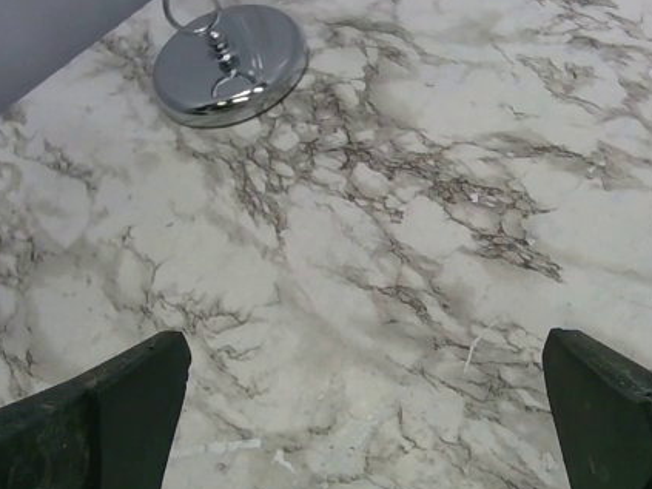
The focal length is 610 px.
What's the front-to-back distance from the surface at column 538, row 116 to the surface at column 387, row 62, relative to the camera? about 7.8 cm
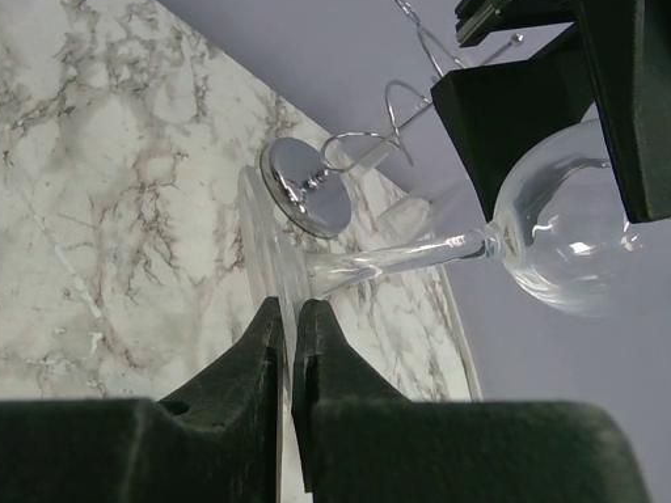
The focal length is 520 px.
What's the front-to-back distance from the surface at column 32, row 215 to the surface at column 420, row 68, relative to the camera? about 43.5 cm
